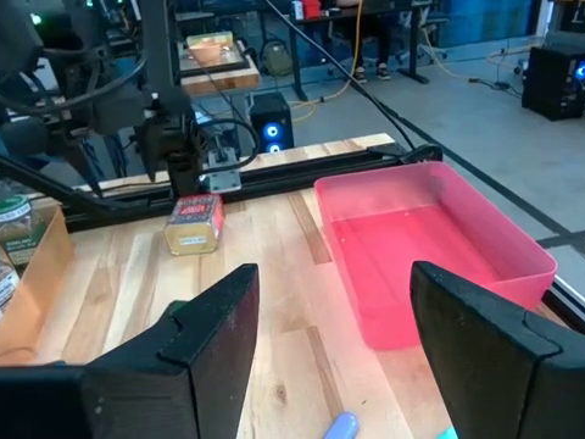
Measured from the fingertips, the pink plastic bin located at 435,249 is 442mm away.
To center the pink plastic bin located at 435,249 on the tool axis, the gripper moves 157mm to the right and 163mm down.
